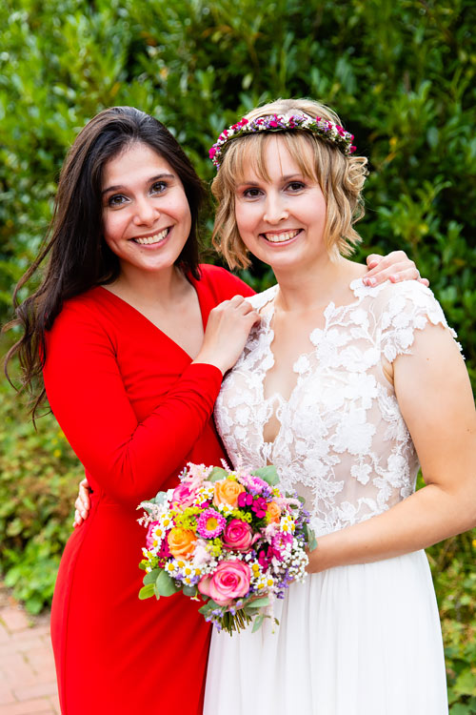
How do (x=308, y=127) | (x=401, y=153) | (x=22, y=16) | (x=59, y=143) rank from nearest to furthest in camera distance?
(x=308, y=127) < (x=401, y=153) < (x=59, y=143) < (x=22, y=16)

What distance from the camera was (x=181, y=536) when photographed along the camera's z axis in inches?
73.1

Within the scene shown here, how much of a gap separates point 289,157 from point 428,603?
139cm

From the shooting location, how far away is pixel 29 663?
439 cm

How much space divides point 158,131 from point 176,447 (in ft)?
3.48

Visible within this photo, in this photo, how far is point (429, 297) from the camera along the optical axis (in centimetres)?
214

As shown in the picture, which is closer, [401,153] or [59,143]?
[401,153]

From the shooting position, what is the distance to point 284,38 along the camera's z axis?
14.1ft

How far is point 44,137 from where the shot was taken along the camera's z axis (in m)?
5.19

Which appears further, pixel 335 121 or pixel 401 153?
pixel 401 153

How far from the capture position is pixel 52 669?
4.33 metres

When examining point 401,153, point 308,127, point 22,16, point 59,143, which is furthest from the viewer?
point 22,16

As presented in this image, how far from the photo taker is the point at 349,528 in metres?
2.13

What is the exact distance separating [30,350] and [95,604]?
2.77 feet

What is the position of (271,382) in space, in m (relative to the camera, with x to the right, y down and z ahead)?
(0.11, 0.08, 2.42)

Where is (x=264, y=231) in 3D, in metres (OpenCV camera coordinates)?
(0.08, -0.39, 2.35)

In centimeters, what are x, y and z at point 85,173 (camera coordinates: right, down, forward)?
(-48, -57, 238)

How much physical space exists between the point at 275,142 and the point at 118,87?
9.29ft

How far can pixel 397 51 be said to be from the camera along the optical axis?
162 inches

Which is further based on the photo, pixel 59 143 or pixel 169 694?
pixel 59 143

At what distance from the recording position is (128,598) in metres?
2.42

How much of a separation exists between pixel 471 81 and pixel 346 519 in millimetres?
2994

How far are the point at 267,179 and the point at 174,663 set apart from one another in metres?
1.54
